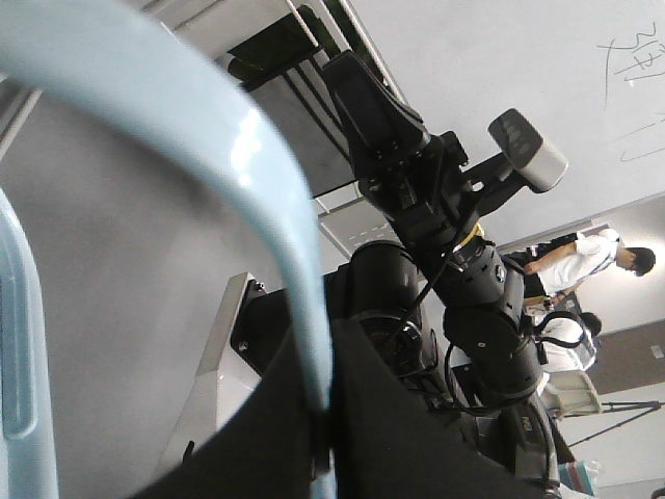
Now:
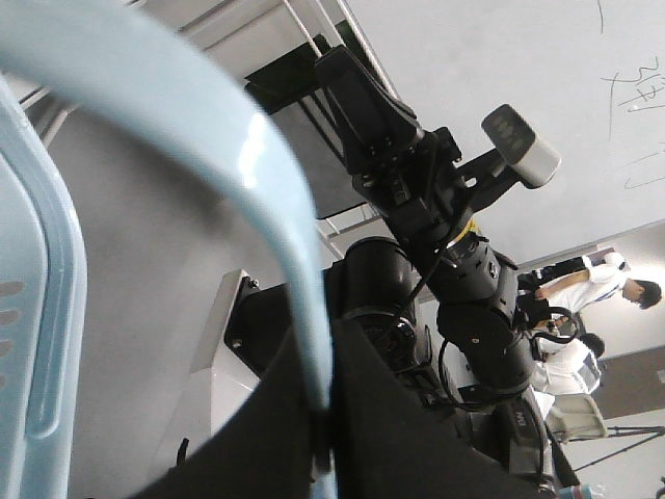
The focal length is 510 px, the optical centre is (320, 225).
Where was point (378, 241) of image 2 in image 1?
moved
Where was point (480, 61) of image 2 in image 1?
[471, 30]
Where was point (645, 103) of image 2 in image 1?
[642, 71]
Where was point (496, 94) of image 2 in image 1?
[488, 66]
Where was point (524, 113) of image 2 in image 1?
[517, 85]
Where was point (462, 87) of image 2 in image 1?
[453, 58]
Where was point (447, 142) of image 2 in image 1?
moved
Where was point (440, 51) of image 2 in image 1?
[429, 19]
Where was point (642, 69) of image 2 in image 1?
[639, 35]
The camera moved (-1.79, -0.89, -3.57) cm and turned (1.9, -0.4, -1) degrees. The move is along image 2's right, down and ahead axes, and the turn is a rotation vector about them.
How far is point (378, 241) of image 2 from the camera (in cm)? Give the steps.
Same point in image 1: it moved, so can't triangulate
Depth by eye ≈ 42.9 cm
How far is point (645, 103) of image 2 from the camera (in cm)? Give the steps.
Same point in image 1: (642, 71)
Lens distortion: small
Without the rotation = (642, 71) rotated by (-1.9, 0.4, 1) degrees = (646, 94)
Shift in y = 94 - 103 = -9 px, too small to triangulate
Depth by eye ≈ 119.4 cm
